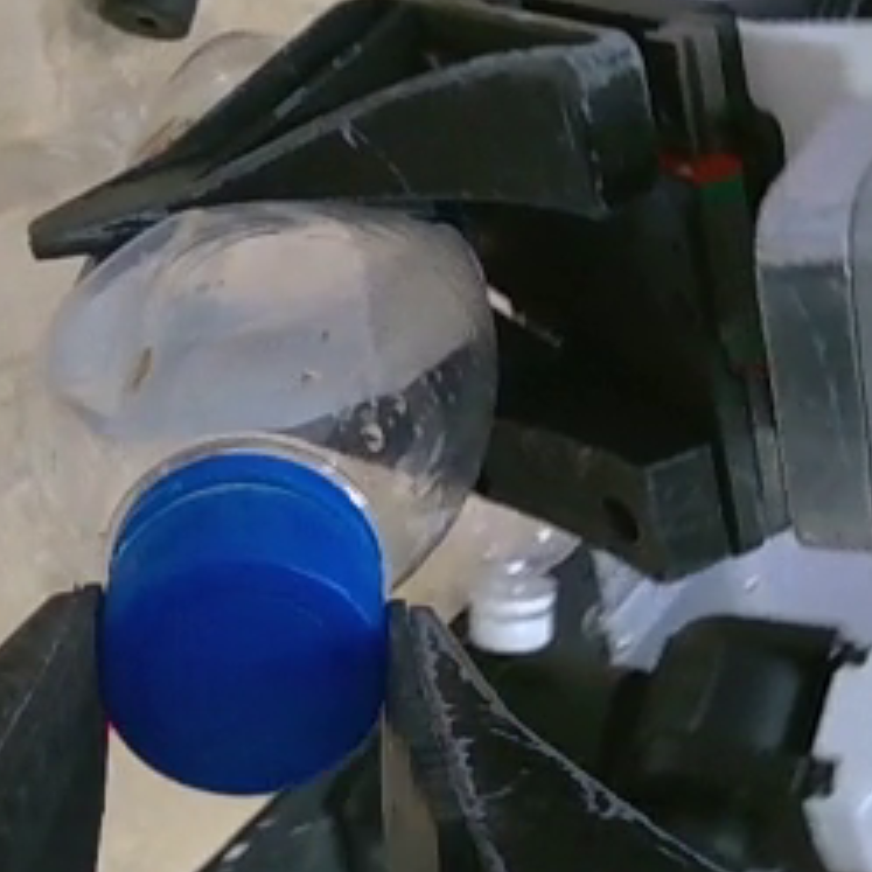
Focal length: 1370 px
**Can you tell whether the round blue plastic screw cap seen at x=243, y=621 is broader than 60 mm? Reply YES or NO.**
NO

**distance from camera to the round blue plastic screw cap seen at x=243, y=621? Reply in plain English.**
Seen from the camera, the round blue plastic screw cap seen at x=243, y=621 lies at a depth of 130 mm.

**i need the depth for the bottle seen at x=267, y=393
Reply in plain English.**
From where the picture was taken, the bottle seen at x=267, y=393 is about 182 mm away.

